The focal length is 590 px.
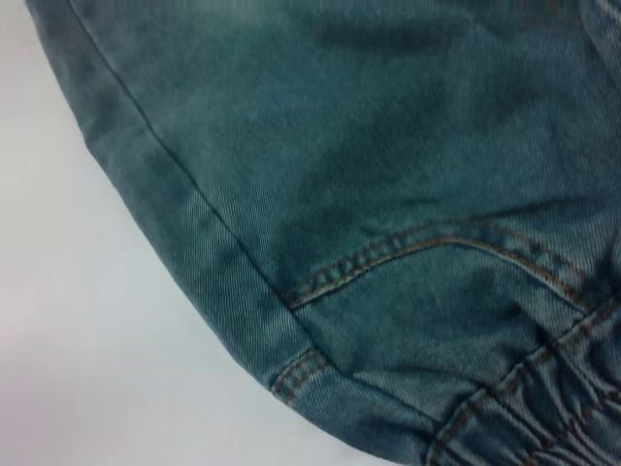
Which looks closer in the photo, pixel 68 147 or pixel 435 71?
pixel 435 71

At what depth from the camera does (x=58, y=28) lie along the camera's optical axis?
1.152 ft

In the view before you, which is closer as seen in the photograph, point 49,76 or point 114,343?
point 114,343

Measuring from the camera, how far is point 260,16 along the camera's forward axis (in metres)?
0.300

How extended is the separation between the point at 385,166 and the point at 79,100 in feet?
0.600

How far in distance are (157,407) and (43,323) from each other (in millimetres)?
81

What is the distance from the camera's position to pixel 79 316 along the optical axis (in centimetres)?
28.3

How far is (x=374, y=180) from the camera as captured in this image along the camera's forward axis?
24.8 cm

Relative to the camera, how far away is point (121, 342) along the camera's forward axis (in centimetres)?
27.0

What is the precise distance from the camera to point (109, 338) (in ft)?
0.896

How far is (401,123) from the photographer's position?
25.0 centimetres

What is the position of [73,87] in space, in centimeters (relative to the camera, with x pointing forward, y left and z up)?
(33.0, 13.5, 8.1)

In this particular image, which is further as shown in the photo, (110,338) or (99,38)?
(99,38)

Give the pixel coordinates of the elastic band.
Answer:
(543, 409)

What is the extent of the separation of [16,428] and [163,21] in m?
0.220

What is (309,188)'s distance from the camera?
0.250 metres

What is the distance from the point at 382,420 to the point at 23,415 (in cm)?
17.2

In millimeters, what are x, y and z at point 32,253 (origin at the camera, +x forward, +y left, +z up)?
(306, 147, -10)
